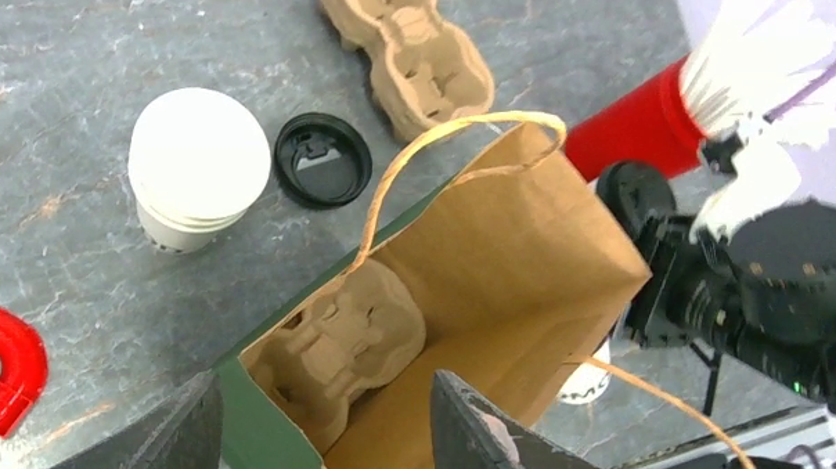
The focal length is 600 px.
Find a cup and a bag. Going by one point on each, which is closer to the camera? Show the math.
Cup: pixel (198, 158), depth ≈ 38.2 cm
Bag: pixel (487, 289), depth ≈ 44.2 cm
Comparison: 38.2 < 44.2
Answer: cup
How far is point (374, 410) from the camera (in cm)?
46.2
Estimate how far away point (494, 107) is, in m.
0.671
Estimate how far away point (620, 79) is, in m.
0.756
